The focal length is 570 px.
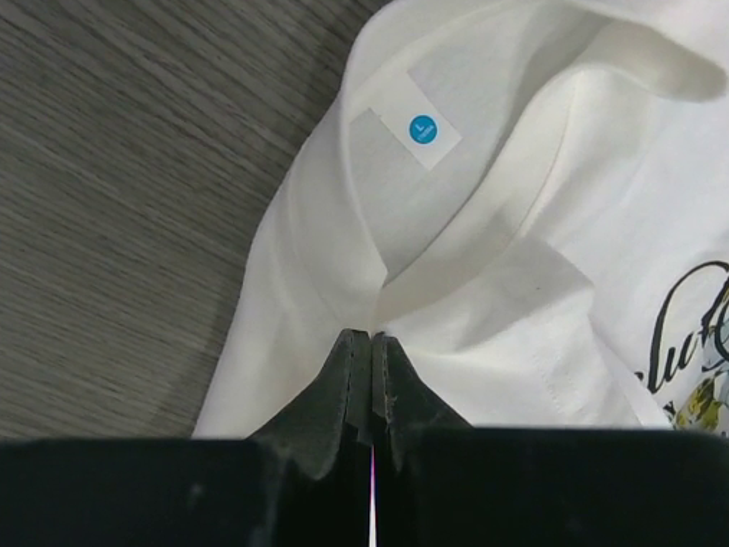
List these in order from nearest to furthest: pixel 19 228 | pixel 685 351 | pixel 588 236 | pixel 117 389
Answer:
pixel 19 228
pixel 117 389
pixel 588 236
pixel 685 351

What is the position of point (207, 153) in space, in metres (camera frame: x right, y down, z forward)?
(-0.044, -0.034, 0.159)

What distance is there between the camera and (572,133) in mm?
187

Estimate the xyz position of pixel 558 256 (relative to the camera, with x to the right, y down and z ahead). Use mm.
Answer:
(67, -6, 193)

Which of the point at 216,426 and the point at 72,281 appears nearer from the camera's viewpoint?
the point at 72,281

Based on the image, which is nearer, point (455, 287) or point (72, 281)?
point (72, 281)

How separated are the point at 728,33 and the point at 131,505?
0.546ft

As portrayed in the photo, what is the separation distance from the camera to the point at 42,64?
0.142m

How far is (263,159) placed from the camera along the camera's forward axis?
16.4 cm

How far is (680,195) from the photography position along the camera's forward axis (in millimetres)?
211

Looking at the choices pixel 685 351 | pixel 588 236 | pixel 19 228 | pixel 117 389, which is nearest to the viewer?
pixel 19 228

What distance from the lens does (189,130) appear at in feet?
0.512

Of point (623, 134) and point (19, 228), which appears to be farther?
point (623, 134)

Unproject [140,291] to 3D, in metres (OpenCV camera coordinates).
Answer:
(-0.065, 0.005, 0.165)

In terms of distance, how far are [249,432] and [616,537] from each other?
16.4cm

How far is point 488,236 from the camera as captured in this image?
7.49 inches

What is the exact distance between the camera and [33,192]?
0.149 meters

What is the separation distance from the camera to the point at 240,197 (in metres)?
0.165

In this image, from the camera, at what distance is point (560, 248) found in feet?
0.649

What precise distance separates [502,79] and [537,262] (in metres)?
0.061

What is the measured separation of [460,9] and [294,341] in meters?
0.109

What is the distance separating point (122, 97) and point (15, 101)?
0.025 meters

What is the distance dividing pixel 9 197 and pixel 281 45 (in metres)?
0.082
